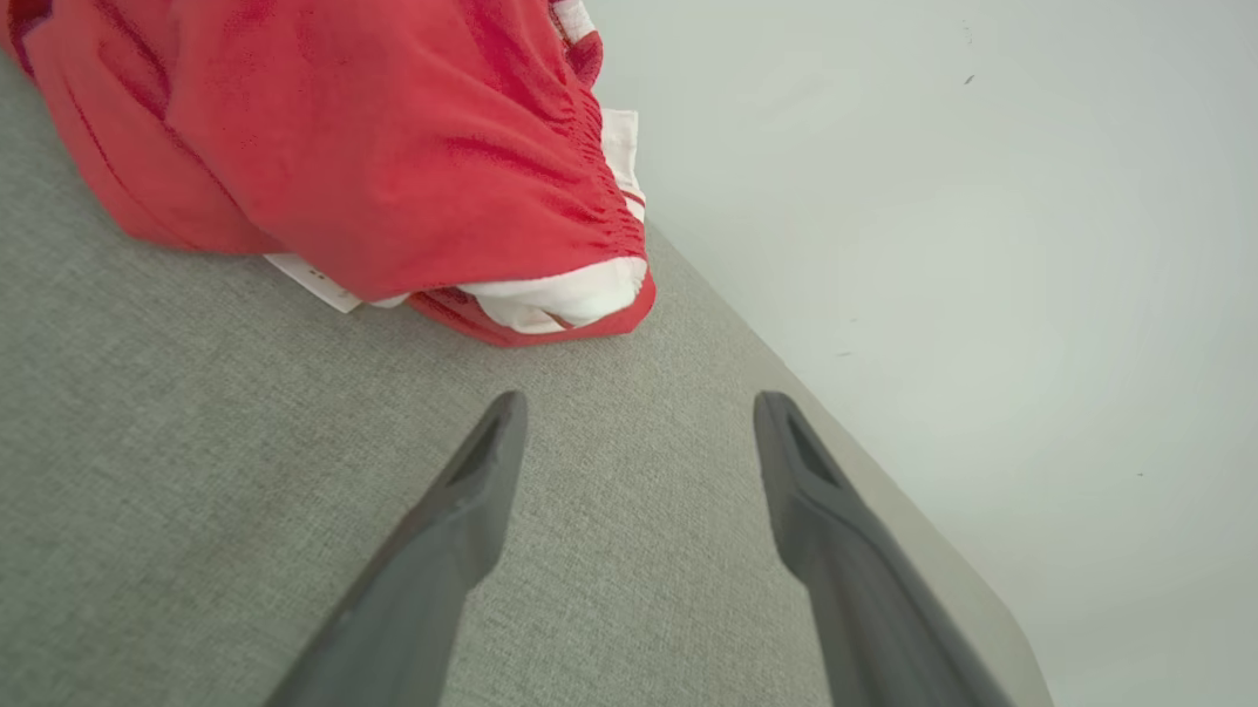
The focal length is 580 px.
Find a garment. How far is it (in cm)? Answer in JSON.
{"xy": [354, 133], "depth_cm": 12.7}
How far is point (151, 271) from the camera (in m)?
0.145
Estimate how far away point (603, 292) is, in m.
0.151
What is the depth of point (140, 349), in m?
0.136
